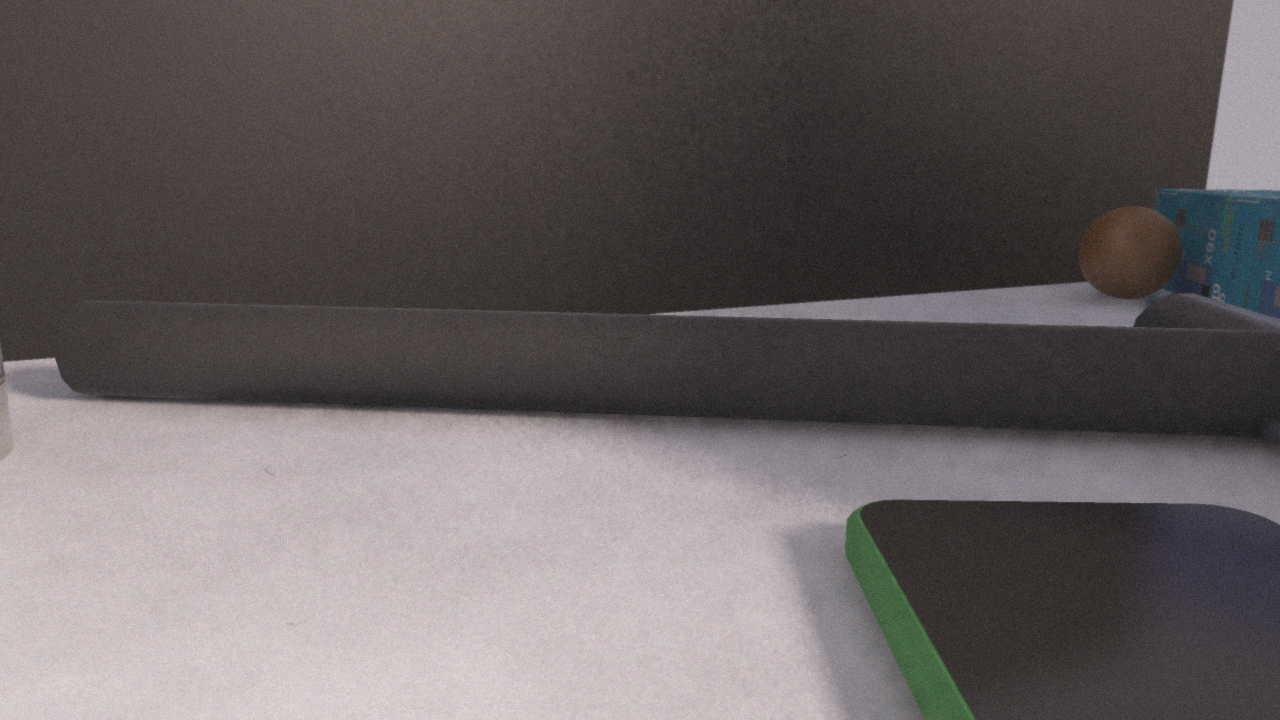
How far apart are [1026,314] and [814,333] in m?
0.208

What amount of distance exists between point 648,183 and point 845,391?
11.11 inches

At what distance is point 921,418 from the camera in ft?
0.696

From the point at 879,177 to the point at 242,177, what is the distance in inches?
13.60

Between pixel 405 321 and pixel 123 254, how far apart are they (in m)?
0.221

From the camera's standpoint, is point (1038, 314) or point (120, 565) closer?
point (120, 565)

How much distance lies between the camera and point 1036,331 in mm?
210

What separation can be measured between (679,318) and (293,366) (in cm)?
9.5

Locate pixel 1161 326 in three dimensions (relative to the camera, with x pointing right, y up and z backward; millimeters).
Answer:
(144, 9, -249)

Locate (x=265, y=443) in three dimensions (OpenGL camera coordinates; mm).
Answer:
(-84, -19, -203)

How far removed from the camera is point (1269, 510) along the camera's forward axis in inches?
6.69

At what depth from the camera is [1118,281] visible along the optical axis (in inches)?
16.14

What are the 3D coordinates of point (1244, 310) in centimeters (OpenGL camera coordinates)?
(15.6, 1.3, -23.3)

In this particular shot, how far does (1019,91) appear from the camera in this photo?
56.6 centimetres

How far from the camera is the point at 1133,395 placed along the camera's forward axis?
202 mm

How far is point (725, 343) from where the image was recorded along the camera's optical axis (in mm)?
212

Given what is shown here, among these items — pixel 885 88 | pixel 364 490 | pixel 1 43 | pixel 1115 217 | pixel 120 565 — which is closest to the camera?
pixel 120 565

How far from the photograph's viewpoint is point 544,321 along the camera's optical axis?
0.219m

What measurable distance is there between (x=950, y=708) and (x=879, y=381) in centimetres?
11.8

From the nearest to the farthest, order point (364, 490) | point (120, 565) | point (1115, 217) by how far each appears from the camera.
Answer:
point (120, 565) → point (364, 490) → point (1115, 217)

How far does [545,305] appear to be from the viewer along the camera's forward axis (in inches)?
18.06

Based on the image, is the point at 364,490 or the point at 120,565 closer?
the point at 120,565
